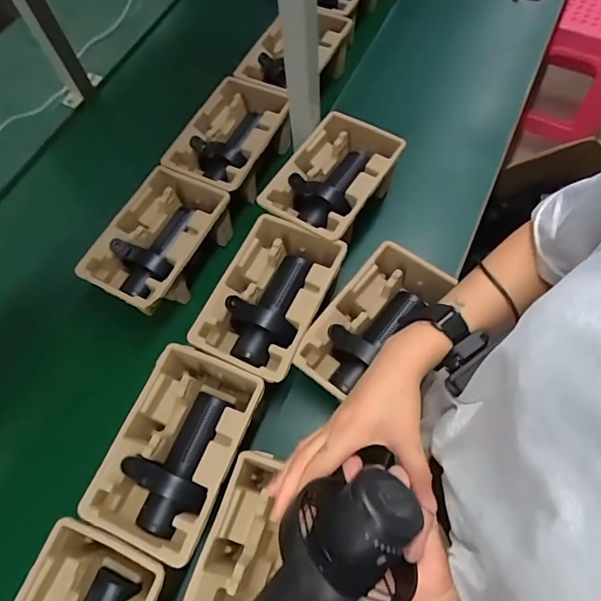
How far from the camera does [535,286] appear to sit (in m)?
0.402

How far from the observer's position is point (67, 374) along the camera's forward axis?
33.80 inches

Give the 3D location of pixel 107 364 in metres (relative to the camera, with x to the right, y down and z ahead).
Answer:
(-0.386, 0.129, 0.881)

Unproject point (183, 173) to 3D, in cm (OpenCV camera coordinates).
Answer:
(-18.8, -20.4, 70.8)

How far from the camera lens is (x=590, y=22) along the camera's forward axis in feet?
4.256

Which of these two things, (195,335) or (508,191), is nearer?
(195,335)

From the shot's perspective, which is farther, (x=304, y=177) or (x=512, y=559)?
(x=304, y=177)

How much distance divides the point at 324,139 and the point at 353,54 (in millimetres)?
576

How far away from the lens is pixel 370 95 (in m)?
1.329

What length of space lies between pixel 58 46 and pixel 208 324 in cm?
62.1

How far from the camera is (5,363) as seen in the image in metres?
0.824

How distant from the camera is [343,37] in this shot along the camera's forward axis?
0.783 m

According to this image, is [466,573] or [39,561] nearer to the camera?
[466,573]

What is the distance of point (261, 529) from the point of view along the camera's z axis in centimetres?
51.0

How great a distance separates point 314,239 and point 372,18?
0.757 m

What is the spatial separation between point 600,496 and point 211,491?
0.410 meters

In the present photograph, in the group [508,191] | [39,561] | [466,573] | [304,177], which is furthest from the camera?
[508,191]

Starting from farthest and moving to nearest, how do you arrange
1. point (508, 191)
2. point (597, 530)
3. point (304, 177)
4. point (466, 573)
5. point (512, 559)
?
point (508, 191) → point (304, 177) → point (466, 573) → point (512, 559) → point (597, 530)

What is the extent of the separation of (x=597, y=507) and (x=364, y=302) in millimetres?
444

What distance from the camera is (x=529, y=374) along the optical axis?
10.05 inches

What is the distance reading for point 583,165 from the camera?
130.8 centimetres

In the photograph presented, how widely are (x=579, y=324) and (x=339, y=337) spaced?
0.373 m

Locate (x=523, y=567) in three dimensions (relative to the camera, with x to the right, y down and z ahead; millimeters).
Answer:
(118, 141, 233)
